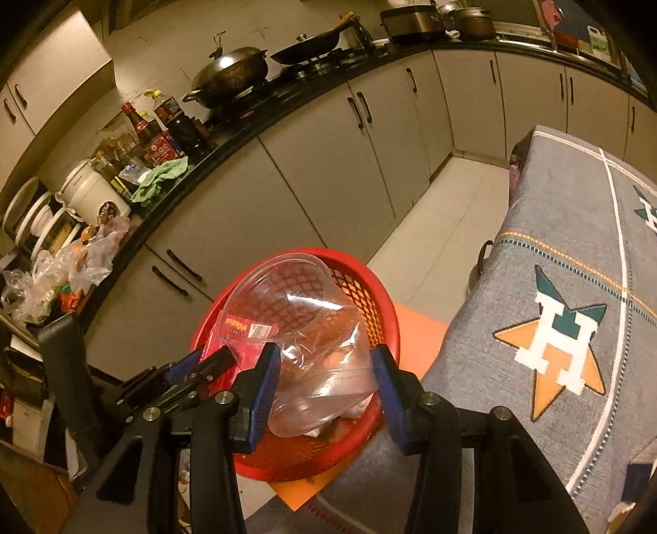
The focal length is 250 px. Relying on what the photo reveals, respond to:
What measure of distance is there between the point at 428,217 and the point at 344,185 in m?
0.540

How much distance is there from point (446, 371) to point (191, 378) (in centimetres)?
17.2

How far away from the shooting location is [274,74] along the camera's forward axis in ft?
2.916

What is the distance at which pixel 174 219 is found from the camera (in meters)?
0.507

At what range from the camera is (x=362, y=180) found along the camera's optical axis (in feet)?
2.892

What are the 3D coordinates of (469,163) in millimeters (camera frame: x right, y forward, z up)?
(901, 1234, 744)

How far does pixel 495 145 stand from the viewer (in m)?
1.026

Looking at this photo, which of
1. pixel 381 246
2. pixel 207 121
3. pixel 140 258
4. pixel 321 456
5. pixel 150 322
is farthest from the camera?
pixel 381 246

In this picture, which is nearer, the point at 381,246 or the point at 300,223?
the point at 300,223

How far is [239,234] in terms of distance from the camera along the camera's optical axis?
64.9 centimetres

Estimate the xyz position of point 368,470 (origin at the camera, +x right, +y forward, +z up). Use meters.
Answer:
(0.026, 0.118, -0.111)

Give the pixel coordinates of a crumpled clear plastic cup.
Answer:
[296,312]

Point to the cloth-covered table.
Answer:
(554, 247)

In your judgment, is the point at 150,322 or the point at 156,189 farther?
the point at 150,322

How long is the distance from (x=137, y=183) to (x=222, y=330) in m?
0.667

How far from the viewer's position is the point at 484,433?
0.189 ft

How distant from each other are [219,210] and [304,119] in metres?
0.360

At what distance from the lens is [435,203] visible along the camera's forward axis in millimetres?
1174

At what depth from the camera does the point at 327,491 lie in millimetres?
118
